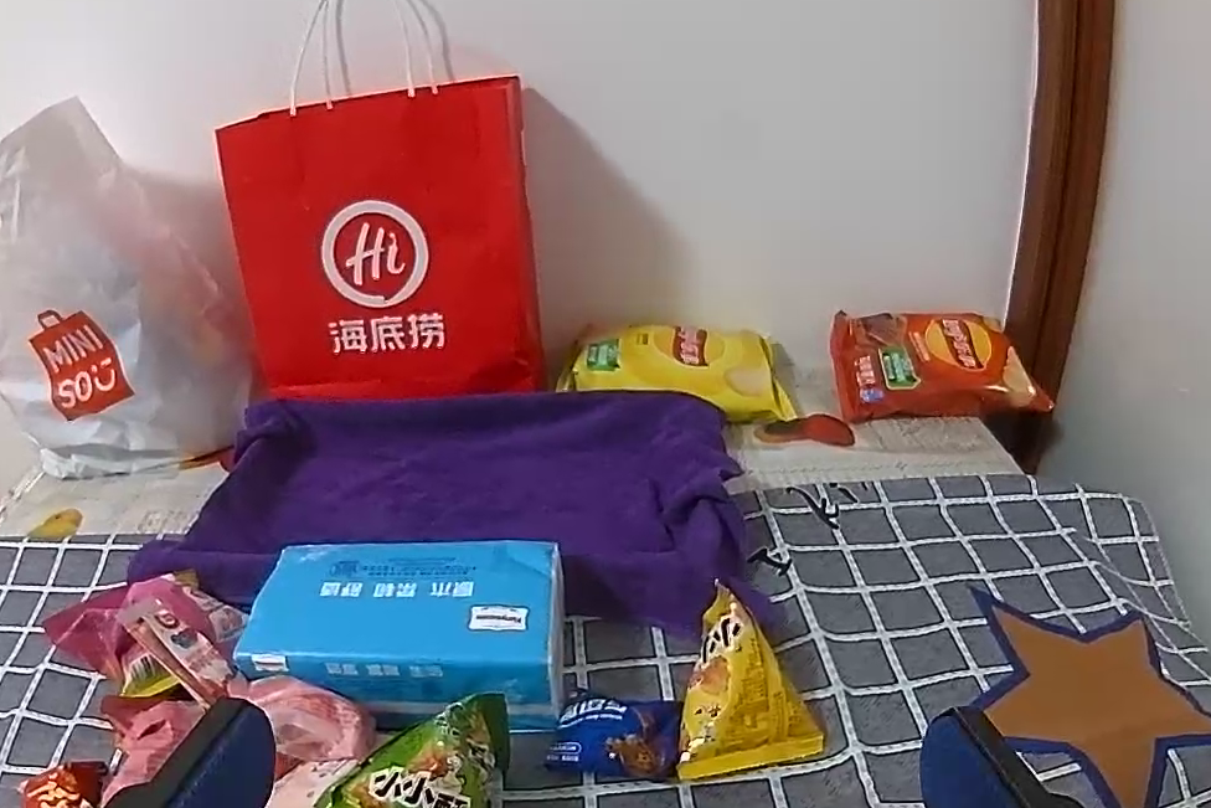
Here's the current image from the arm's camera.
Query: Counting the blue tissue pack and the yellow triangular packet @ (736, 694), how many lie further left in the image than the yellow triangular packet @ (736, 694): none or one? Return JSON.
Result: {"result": "one"}
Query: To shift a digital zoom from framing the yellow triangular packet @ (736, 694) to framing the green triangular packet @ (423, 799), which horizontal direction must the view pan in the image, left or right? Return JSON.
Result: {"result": "left"}
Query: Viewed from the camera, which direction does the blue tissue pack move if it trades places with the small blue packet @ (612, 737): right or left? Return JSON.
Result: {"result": "right"}
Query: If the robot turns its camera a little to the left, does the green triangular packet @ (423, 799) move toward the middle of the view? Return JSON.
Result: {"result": "yes"}
